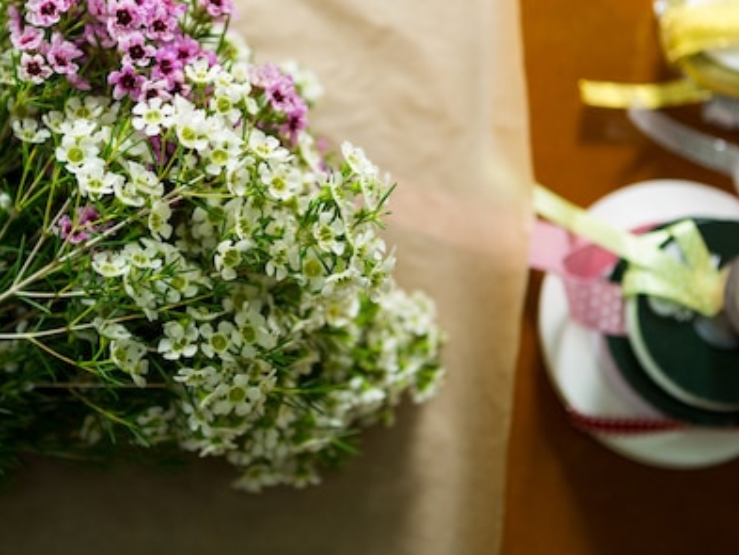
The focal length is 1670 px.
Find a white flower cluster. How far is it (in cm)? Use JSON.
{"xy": [136, 175], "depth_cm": 46.9}
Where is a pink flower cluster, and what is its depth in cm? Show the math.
Pixel: (117, 23)
Edges: (10, 23), (226, 21)
Apparent size = √((226 - 10)² + (23 - 21)²) = 216 px
Actual size ≈ 6.4 cm
Distance = focal length × actual size / apparent size = 1670 × 6.4 / 216 = 49.5 cm
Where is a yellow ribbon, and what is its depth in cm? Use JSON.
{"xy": [736, 25], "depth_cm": 67.7}
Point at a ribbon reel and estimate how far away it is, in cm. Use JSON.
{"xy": [687, 315], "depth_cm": 62.0}
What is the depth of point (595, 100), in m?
0.710
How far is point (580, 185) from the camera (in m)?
0.705
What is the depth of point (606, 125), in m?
0.712
